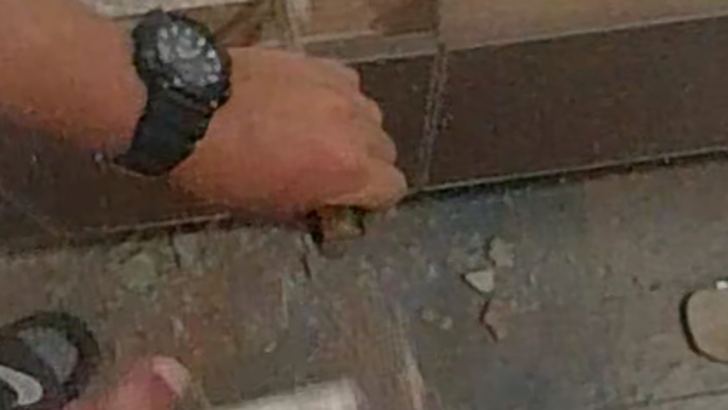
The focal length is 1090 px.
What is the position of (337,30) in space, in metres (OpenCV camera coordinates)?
(-0.016, -0.107, 0.669)

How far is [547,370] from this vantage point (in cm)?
131.3

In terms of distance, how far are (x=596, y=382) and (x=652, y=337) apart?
90 mm

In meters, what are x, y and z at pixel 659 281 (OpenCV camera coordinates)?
(0.367, 0.095, 1.342)

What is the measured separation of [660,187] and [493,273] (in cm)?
24.2

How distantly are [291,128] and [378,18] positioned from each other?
18.6 cm

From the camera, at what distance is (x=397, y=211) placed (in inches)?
53.64

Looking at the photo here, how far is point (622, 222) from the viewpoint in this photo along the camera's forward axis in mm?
1357

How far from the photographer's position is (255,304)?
1.337 metres

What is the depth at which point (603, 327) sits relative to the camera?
1.324 m

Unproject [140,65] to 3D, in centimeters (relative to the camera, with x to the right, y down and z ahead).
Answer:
(-9.5, -5.9, 46.9)

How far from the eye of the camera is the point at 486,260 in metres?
1.351

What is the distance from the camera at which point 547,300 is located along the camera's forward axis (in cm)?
133.8

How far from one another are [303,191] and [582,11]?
26.8 centimetres

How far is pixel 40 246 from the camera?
4.491 ft

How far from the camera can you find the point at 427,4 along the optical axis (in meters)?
0.635
